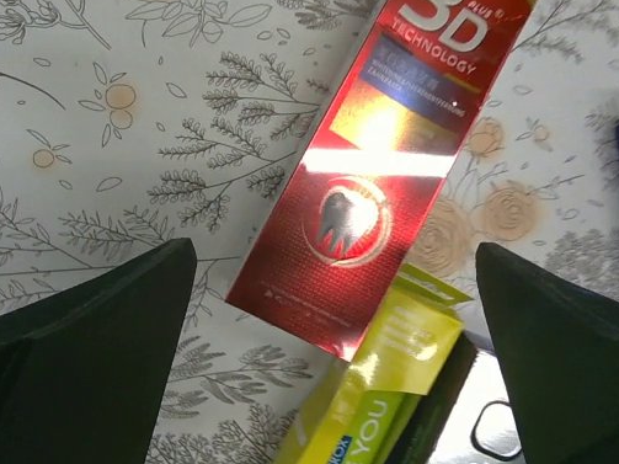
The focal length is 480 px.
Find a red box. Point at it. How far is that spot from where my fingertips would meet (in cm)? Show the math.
Where the fingertips would meet: at (334, 252), depth ≈ 14.9 cm
Red box: at (339, 233), depth ≈ 18.6 cm
Forward = object depth − fingertip depth = 18.6 − 14.9 = 3.7 cm
Right of the fingertips ≈ 0.2 cm
Down from the fingertips ≈ -0.3 cm
Total distance = √(forward² + right² + down²) = √(3.7² + 0.2² + (-0.3)²) = 3.7 cm
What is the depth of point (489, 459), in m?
0.20
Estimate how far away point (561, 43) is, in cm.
24.1
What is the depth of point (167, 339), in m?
0.13
